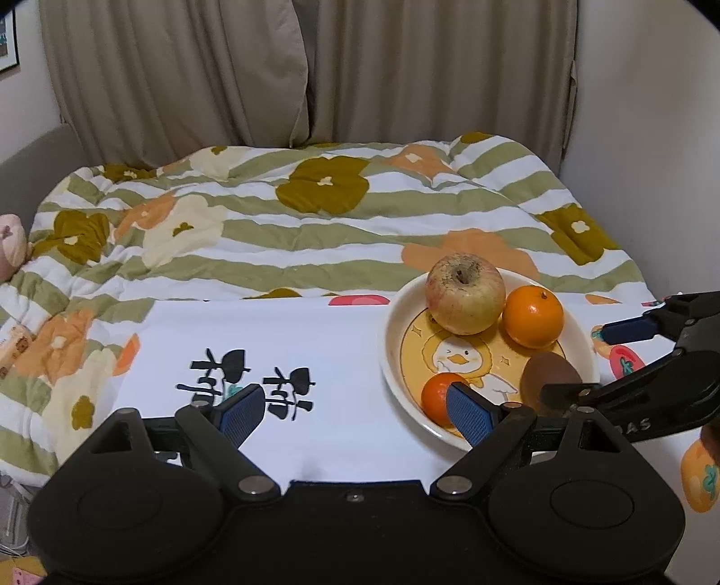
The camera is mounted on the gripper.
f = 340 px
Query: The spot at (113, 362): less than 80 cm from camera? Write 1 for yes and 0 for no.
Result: 1
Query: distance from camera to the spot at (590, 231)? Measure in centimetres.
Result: Seen from the camera, the spot at (590, 231) lies at a depth of 67.7 cm.
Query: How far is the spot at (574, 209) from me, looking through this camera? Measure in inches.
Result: In this image, the depth of the spot at (574, 209) is roughly 29.7 in.
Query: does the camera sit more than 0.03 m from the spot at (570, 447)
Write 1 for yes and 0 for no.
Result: 1
